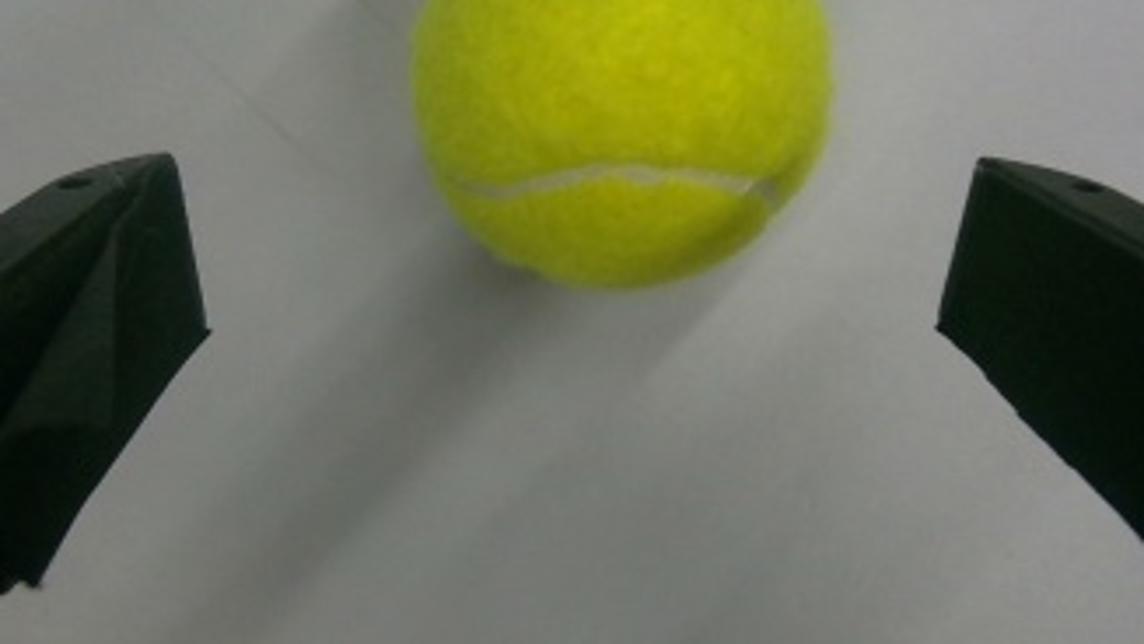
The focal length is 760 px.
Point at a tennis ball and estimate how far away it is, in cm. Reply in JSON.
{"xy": [617, 68], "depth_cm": 9.6}
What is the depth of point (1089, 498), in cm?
18.0
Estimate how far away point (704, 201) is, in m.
0.104
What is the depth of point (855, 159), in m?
0.167
